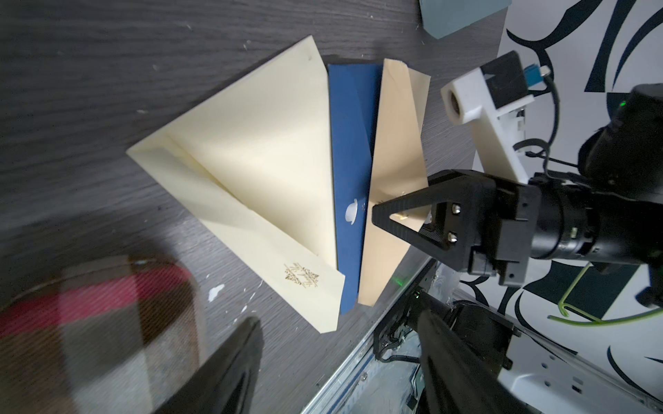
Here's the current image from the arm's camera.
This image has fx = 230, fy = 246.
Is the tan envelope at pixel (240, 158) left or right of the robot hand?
Left.

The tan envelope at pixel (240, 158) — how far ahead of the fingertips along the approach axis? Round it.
Around 5 centimeters.

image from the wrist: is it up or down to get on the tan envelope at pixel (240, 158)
Up.

